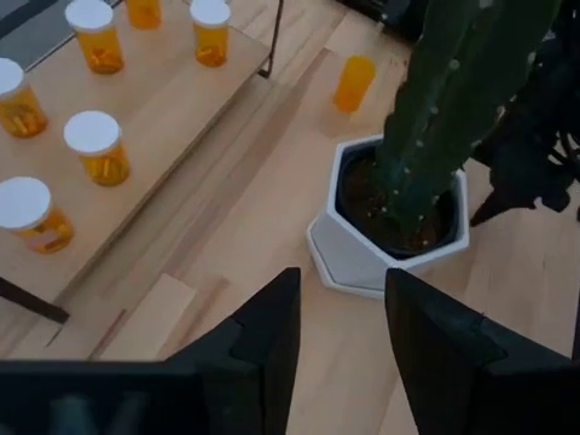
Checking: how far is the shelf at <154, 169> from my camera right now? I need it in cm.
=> 42 centimeters.
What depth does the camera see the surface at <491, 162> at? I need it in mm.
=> 420 millimeters.
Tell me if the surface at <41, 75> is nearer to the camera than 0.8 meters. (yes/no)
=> Yes.
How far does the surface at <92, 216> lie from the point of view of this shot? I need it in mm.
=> 390 millimeters.
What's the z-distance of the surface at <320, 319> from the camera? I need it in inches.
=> 17 inches.
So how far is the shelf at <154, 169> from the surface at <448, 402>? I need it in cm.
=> 40 centimeters.
